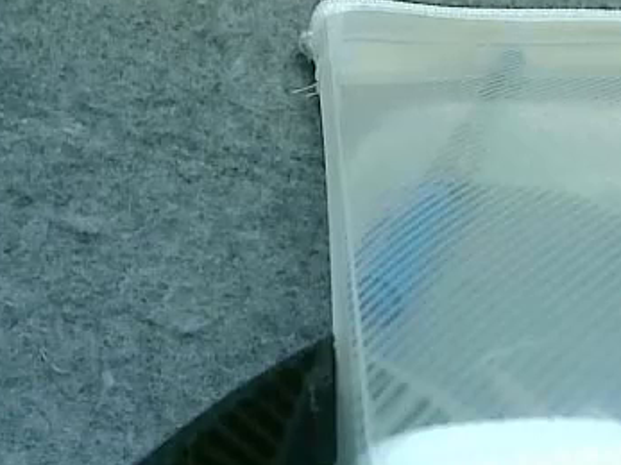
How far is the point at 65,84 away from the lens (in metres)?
0.27

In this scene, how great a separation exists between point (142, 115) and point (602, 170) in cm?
14.9

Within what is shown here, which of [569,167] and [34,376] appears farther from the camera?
[34,376]

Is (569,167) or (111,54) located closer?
(569,167)

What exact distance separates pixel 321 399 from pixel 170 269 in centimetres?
15.4

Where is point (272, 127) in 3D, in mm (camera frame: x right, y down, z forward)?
(-12, -35, 270)

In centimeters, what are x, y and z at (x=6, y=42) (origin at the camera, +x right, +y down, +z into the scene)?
(-9.9, -6.2, 27.2)

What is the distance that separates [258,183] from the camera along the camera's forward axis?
271 mm

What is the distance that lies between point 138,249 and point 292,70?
0.08m

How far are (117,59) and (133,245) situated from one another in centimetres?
6.1

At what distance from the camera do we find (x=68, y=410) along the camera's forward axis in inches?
10.95

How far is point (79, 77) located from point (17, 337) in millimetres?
89

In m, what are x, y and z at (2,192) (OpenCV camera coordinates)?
(-0.101, -0.013, 0.275)

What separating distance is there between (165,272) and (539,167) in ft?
0.42

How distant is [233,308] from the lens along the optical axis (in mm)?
274

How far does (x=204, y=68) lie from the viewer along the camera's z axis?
270 mm

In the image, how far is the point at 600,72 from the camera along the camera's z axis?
0.828ft

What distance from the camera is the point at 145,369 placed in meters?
0.28

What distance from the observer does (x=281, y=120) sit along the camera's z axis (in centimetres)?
27.0

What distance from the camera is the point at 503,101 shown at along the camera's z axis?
0.25 meters
